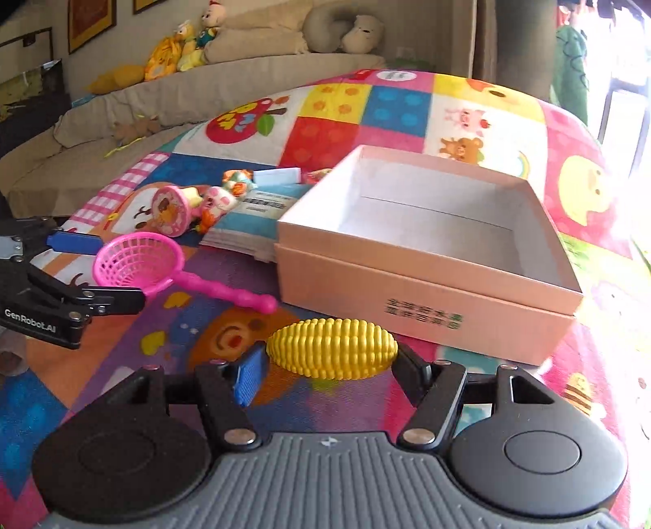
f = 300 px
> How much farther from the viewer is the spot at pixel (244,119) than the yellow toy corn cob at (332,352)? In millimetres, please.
323 mm.
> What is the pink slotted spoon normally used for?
It is normally used for scooping things out of liquid while letting the liquid drain through.
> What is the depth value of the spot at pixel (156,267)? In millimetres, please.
222 mm.
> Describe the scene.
A robot gripper holds a ridged yellow object over a colourful patchwork-patterned cloth with cartoon animals. An open pink box, a pink slotted spoon and some small toys lie on the cloth. Behind it is a beige sofa with plush toys and cushions along its back.
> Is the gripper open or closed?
The gripper is partly open, with its fingers closed around the ridged yellow object.
